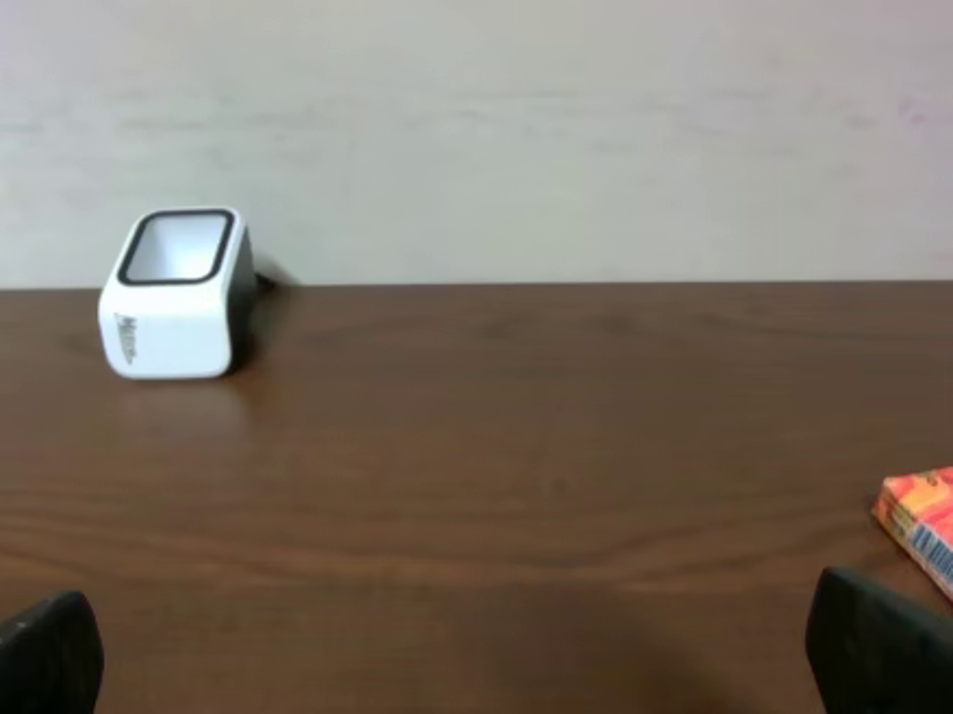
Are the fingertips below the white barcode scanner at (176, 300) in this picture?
yes
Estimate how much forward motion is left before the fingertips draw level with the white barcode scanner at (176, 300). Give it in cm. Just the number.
37.4
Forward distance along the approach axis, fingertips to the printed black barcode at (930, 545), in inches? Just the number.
7.2
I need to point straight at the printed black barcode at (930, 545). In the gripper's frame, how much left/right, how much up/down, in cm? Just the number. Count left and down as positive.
[-21.7, 12.1]
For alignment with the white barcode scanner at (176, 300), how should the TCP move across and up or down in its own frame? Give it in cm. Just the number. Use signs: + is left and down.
[17.6, 6.9]
